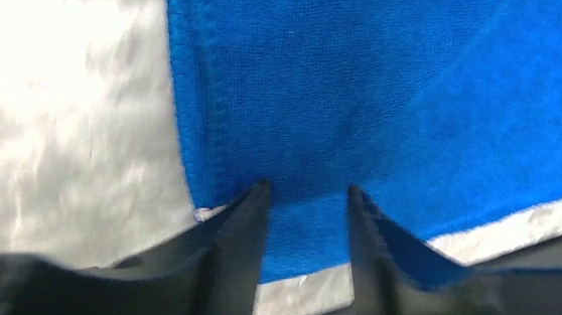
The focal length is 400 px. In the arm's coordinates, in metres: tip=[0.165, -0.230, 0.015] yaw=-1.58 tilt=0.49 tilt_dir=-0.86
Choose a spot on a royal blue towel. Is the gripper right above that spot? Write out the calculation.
Royal blue towel: at (437, 55)
Spot straight below the gripper: (302, 185)
Gap right in the picture: about 0.050 m
Gap up in the picture: about 0.047 m
Picture right, in the arm's axes = (cos(yaw), sin(yaw)) = (cos(-1.58), sin(-1.58)) = (-0.009, -1.000)
Picture up, in the arm's axes = (-sin(yaw), cos(yaw)) = (1.000, -0.009)
Move = gap right * picture right + gap up * picture up = 0.050 * (-0.009, -1.000) + 0.047 * (1.000, -0.009) = (0.047, -0.050) m
Goal = tip + move = (0.165, -0.230) + (0.047, -0.050) = (0.212, -0.280) m
Distance to move = sqrt(0.047^2 + (-0.050)^2) = 0.069 m
Lined up (within 0.02 m)? 0.069 >= 0.02, so no
